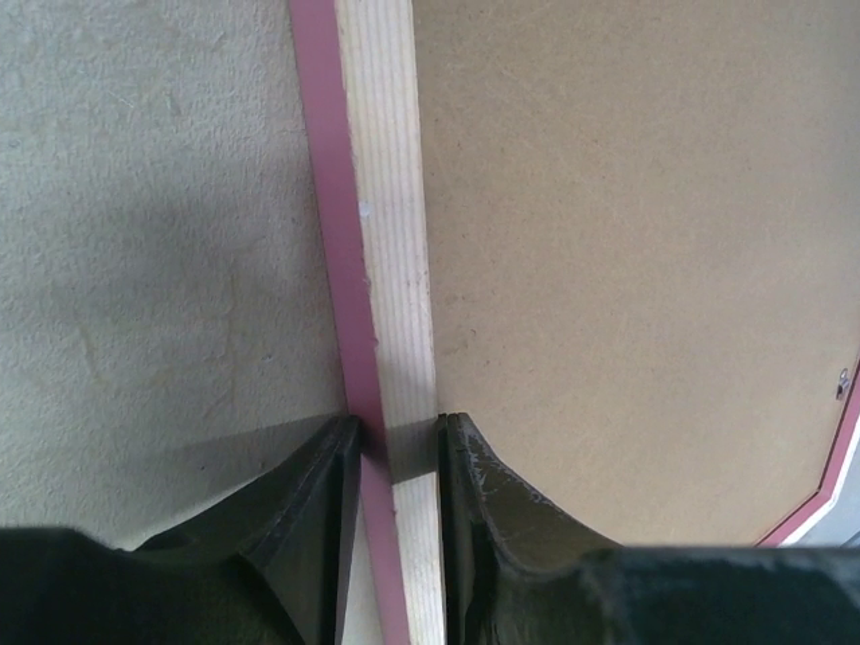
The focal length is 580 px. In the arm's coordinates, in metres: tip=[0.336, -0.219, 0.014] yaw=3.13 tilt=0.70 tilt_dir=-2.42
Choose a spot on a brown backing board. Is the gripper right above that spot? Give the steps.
Brown backing board: at (675, 147)
Where the gripper would land: (399, 425)
Offset right in the picture ≈ 0.109 m
Offset up in the picture ≈ 0.064 m
Picture right, in the arm's axes = (cos(yaw), sin(yaw)) = (cos(3.13), sin(3.13)) = (-1.000, 0.012)
Picture up, in the arm's axes = (-sin(yaw), cos(yaw)) = (-0.012, -1.000)
Move = offset right × picture right + offset up × picture up = 0.109 × (-1.000, 0.012) + 0.064 × (-0.012, -1.000) = (-0.110, -0.063) m
New position = tip + move = (0.336, -0.219) + (-0.110, -0.063) = (0.226, -0.282) m
Length of the move = √((-0.110)² + (-0.063)²) = 0.127 m
Lined up (within 0.02 m)? 0.127 ≥ 0.02, so no
